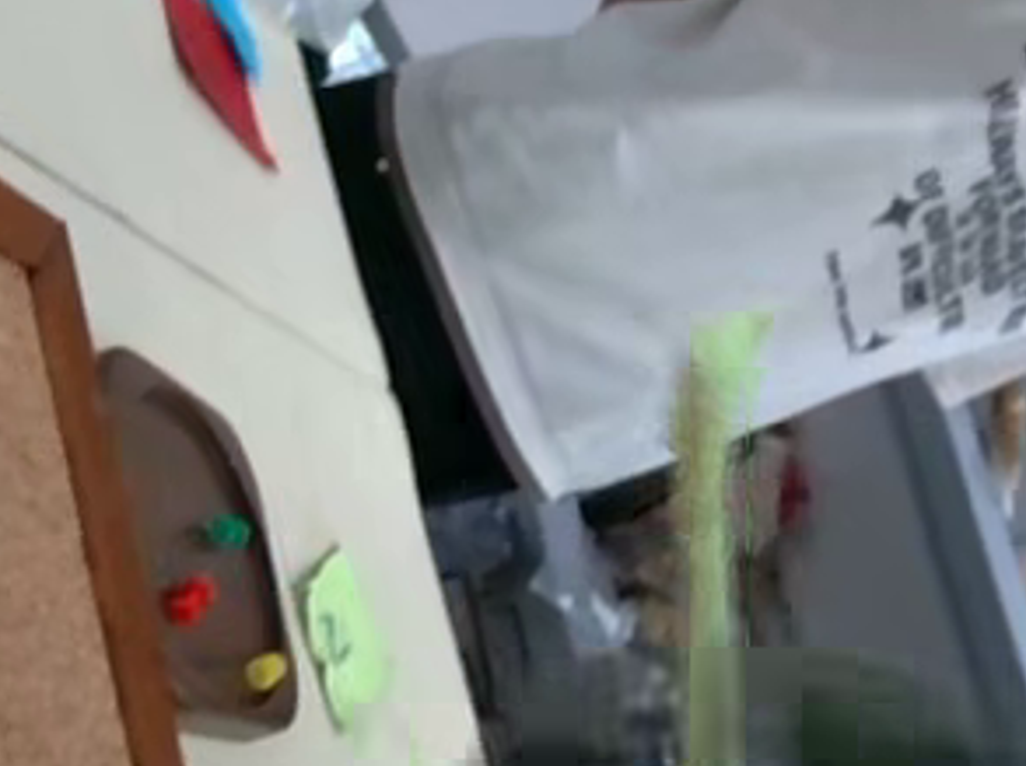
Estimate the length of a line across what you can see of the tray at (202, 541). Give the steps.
Actual size ~ 9.2 cm
Edges: (163, 375), (248, 736)
Size in pixels = sqrt((248 - 163)**2 + (736 - 375)**2) = 371 px
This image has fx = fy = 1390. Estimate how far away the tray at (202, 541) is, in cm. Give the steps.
Distance from the camera = focal length * actual size / size in pixels = 1390 * 9.2 / 371 = 34.5 cm
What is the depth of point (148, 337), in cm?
36.5
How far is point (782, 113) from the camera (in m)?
0.870
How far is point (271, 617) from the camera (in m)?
0.376
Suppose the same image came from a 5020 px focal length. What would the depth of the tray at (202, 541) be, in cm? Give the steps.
Distance from the camera = focal length * actual size / size in pixels = 5020 * 9.2 / 371 = 124.5 cm
